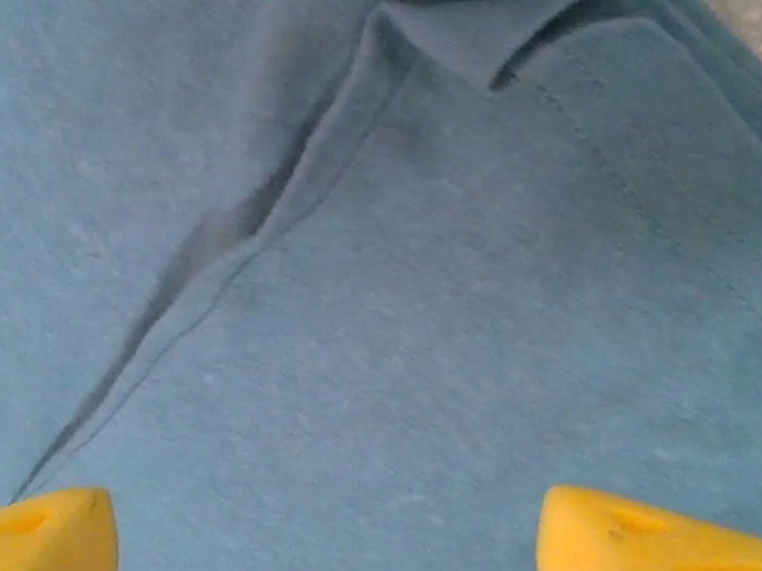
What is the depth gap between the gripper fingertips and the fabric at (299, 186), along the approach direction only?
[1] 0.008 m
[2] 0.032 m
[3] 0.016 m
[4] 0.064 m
4
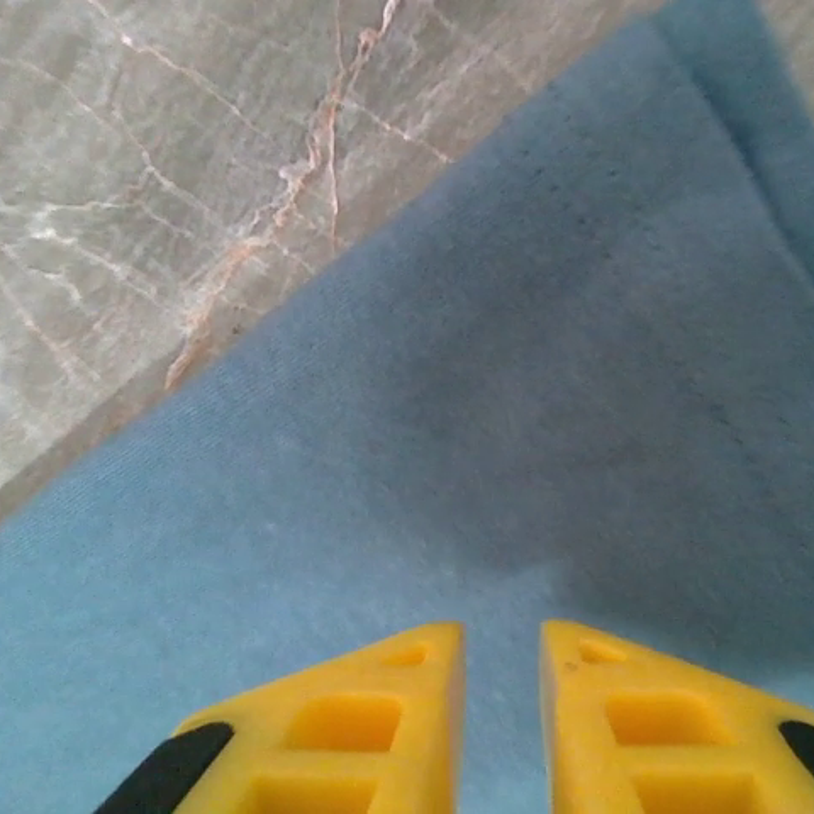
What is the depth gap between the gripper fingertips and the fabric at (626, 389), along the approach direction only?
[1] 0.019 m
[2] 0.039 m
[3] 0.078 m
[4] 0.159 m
1
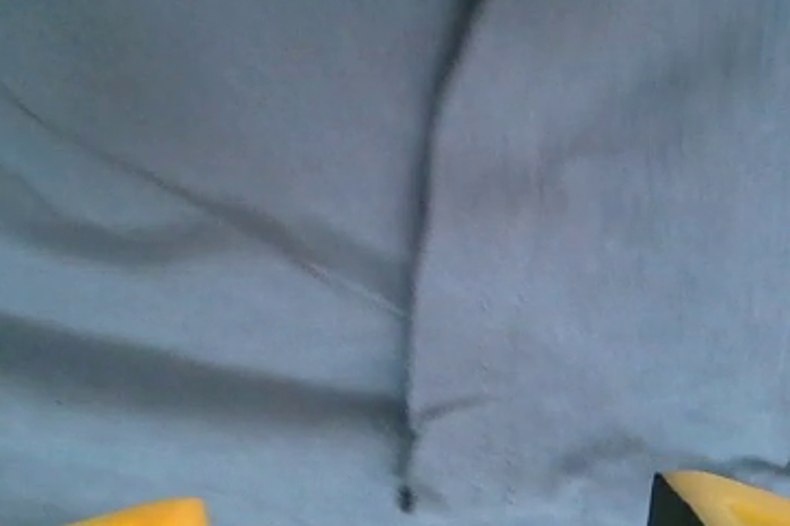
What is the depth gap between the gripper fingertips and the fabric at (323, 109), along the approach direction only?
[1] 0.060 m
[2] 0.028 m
1
